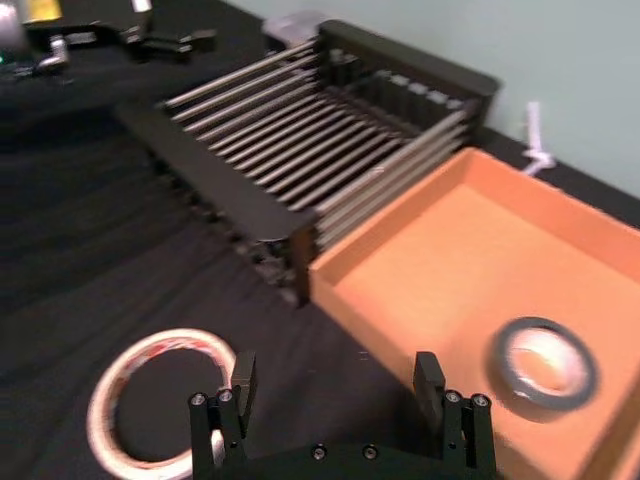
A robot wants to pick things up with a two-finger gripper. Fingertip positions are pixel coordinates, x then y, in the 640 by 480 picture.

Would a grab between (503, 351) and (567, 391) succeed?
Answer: No

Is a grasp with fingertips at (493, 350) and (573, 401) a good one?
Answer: No

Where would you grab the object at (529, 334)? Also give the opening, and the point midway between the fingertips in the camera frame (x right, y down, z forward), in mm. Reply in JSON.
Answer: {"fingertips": [[479, 329], [594, 425]], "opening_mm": 82, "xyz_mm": [134, 82, 250]}

